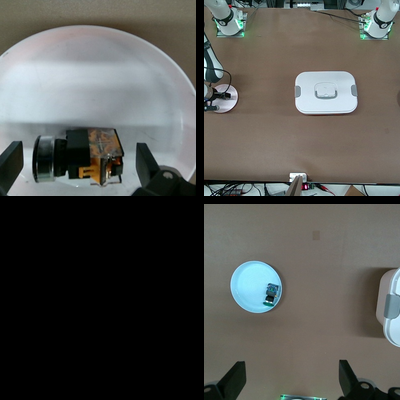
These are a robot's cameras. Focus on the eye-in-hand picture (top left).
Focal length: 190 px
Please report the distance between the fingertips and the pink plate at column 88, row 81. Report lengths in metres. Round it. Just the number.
0.06

